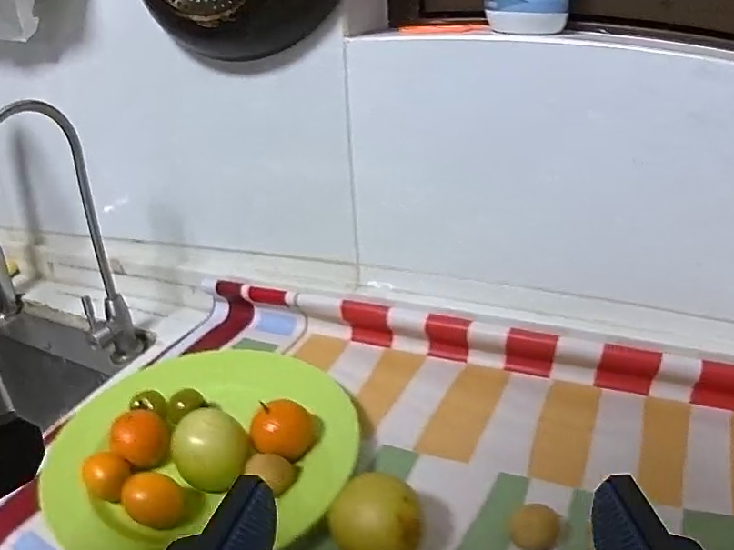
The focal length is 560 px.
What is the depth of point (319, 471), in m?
0.32
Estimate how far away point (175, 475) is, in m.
0.33
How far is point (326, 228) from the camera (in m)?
0.46
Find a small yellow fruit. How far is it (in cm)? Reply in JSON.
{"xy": [534, 527], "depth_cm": 28.0}
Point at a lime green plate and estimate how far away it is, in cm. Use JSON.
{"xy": [99, 535], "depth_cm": 26.9}
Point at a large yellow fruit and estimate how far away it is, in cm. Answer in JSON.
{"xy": [377, 523], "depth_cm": 26.0}
